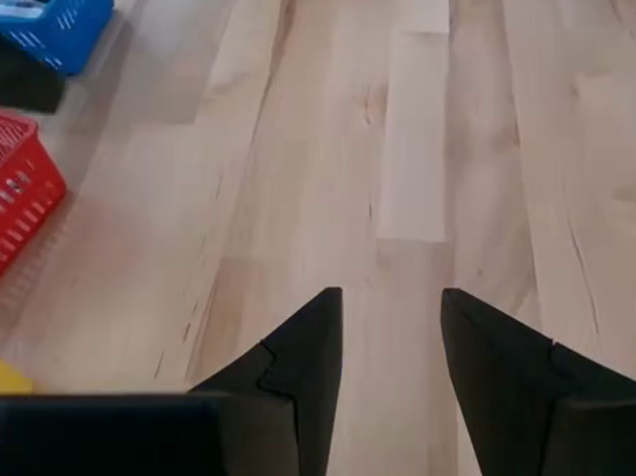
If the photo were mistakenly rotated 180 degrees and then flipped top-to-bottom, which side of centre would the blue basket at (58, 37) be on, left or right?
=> Right
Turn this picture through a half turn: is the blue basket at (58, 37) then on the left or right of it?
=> Right
